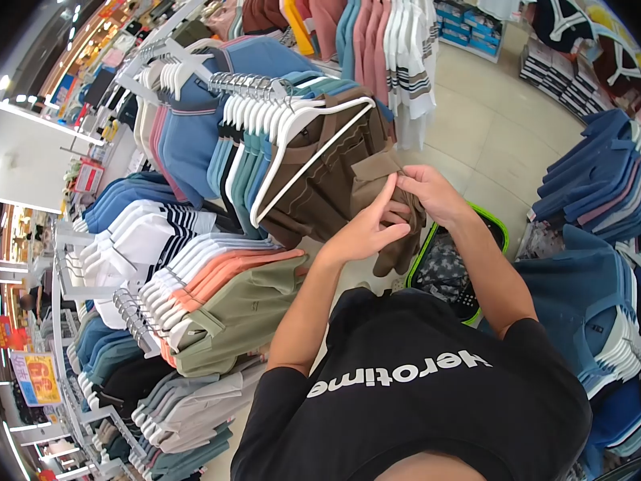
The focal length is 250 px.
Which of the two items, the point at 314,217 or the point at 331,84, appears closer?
the point at 331,84

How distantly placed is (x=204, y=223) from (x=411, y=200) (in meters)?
0.571

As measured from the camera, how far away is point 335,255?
0.361 m

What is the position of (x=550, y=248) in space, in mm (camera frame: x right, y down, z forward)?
(1387, 17, 993)

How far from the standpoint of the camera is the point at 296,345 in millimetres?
375

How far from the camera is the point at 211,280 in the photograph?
0.539m

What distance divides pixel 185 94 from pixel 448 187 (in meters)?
0.570

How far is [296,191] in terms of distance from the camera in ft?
1.983

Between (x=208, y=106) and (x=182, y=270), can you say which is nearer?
(x=208, y=106)

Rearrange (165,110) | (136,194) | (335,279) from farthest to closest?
(136,194), (165,110), (335,279)

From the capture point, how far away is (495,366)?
8.22 inches

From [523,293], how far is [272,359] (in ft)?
1.452

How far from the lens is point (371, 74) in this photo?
67.4cm

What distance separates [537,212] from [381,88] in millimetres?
950

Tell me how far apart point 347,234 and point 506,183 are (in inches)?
61.15

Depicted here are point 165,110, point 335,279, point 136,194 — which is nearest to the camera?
point 335,279

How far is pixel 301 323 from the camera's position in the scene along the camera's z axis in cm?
37.4

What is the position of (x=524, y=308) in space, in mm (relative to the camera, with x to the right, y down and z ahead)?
(332, 104, 284)

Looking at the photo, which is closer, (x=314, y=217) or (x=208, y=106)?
(x=208, y=106)

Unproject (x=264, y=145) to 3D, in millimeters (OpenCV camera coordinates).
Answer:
(-116, -197, 475)

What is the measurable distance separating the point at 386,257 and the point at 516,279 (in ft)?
0.961

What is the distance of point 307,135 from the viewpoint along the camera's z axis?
1.690ft

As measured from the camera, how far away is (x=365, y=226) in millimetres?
360
